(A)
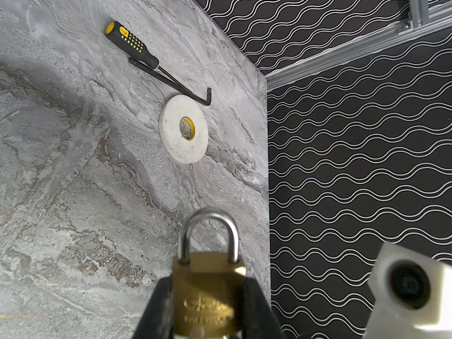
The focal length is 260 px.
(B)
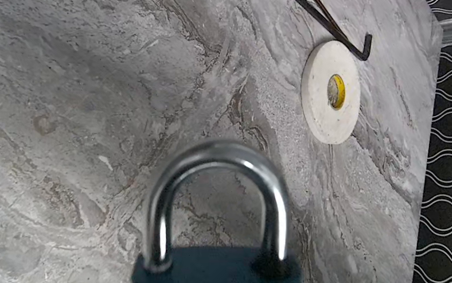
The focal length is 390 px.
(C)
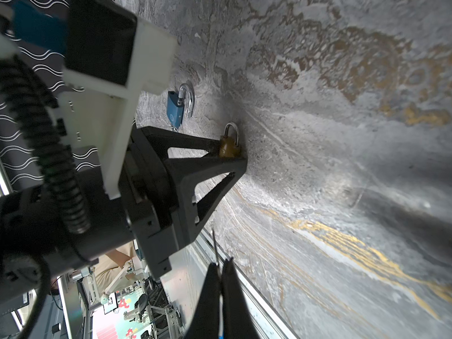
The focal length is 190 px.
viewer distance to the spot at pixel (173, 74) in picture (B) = 31.9 cm
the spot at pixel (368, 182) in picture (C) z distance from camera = 9.6 cm
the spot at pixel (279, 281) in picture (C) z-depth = 17.1 cm
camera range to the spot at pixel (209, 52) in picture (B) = 34.5 cm
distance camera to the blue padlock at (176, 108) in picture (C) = 26.3 cm
